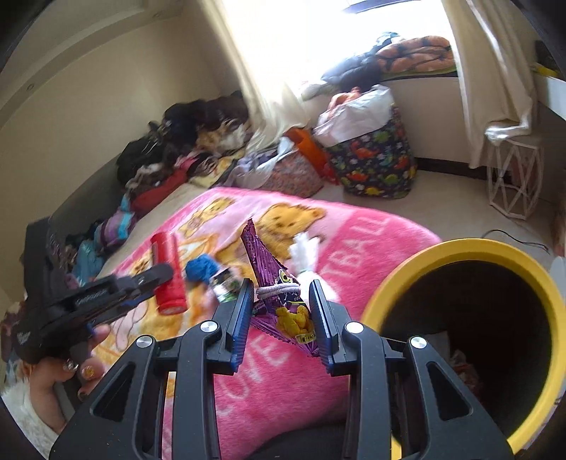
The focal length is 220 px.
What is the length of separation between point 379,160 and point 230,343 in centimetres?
114.7

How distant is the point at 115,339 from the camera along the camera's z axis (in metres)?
0.347

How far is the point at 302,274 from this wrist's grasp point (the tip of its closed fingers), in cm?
17.0

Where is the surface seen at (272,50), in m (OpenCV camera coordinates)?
(-0.075, -1.439, 1.269)

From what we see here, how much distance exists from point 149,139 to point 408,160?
2.069m

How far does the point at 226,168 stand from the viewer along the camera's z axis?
171.2cm

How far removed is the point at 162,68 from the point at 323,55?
1.858 m

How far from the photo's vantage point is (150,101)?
1788mm

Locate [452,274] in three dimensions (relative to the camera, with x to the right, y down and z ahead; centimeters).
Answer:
(21.2, 5.3, 20.3)

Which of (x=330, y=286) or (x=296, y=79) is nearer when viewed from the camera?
(x=330, y=286)

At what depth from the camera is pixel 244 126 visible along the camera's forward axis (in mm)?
1673

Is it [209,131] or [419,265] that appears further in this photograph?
[209,131]

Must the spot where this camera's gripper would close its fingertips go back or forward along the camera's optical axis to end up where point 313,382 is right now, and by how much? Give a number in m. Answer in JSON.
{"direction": "forward", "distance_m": 0.068}

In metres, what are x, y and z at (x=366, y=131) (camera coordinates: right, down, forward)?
(0.417, -0.498, 0.930)

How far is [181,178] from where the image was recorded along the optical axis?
1.582m

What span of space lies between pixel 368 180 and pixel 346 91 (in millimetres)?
634

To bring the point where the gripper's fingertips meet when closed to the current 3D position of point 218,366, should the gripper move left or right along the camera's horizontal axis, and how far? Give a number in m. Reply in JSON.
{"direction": "left", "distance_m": 0.023}

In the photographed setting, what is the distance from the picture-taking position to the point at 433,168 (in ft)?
3.717

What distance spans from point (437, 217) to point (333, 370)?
45.18 inches

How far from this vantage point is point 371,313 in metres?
0.189

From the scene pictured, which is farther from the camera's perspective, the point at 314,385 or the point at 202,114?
the point at 202,114

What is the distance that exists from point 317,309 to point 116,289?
5.37 inches

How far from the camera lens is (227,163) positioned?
5.597ft

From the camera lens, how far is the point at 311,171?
1554mm

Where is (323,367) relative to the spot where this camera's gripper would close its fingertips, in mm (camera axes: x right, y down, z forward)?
(46, 116, 78)

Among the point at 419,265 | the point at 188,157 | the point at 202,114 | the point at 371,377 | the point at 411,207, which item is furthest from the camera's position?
the point at 188,157

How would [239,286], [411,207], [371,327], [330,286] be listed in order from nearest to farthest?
1. [371,327]
2. [330,286]
3. [239,286]
4. [411,207]
